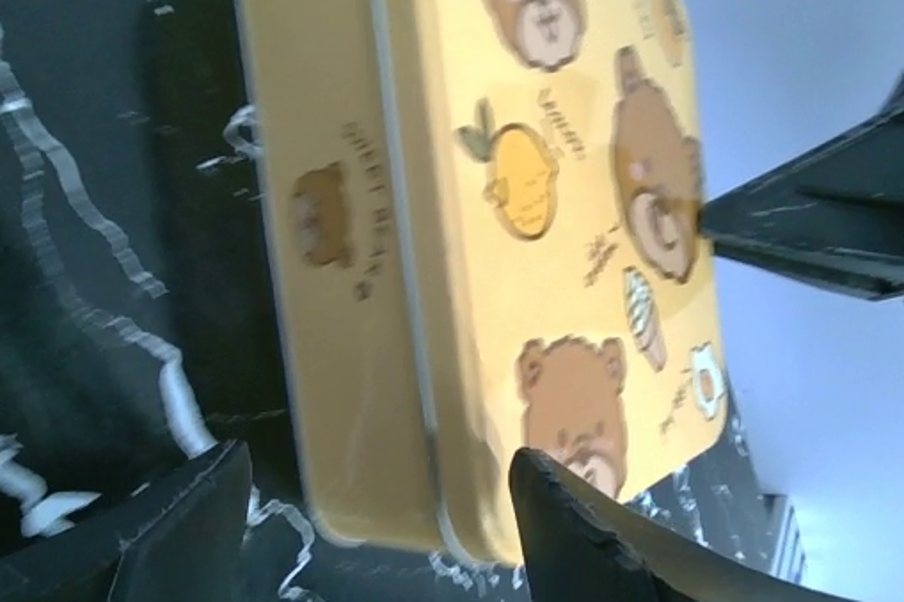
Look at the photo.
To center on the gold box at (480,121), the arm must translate right.
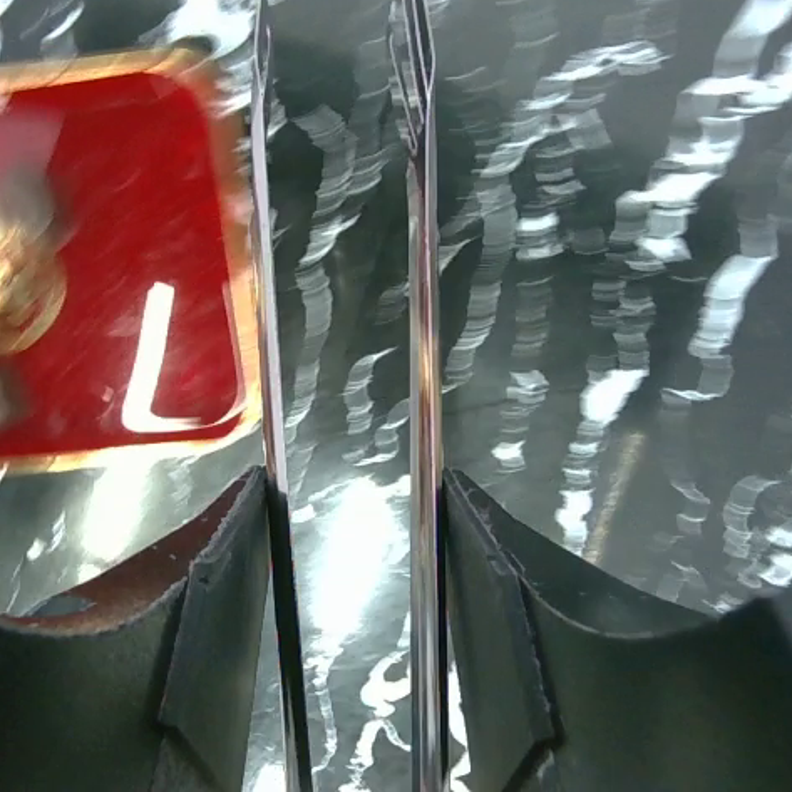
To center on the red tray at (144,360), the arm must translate left.
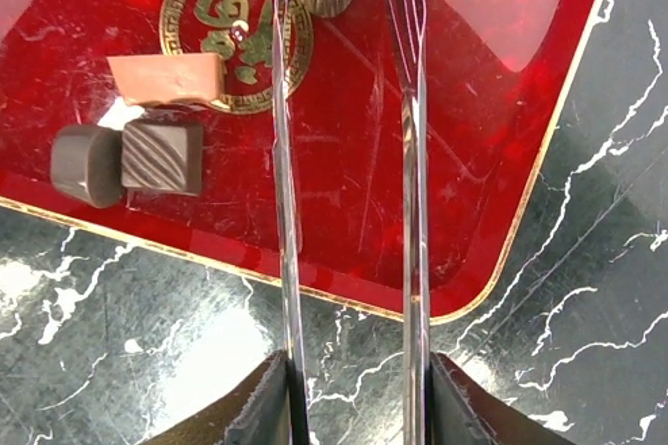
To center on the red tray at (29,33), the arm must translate left.
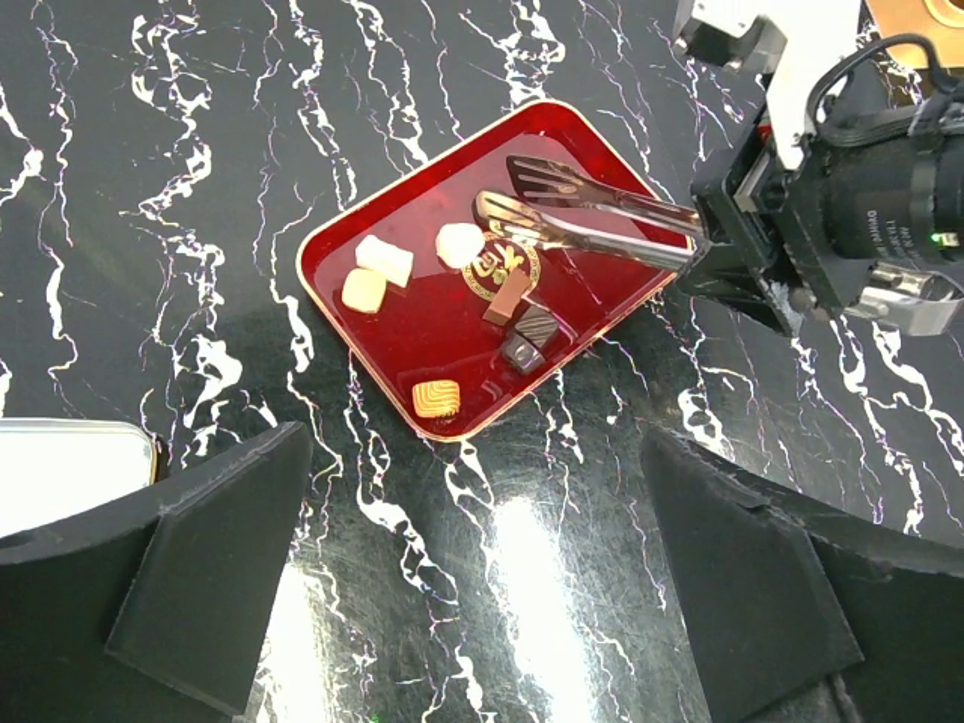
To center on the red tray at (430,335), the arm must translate left.
